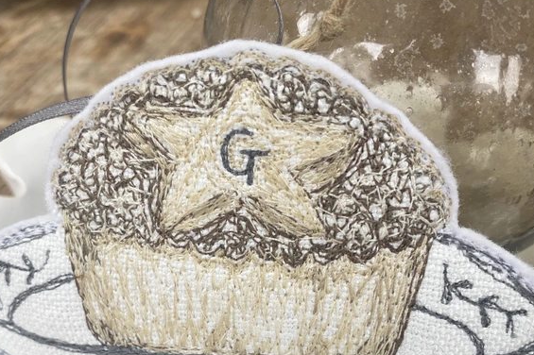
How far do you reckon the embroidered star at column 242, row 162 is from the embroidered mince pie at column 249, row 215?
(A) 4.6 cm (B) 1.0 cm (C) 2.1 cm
B
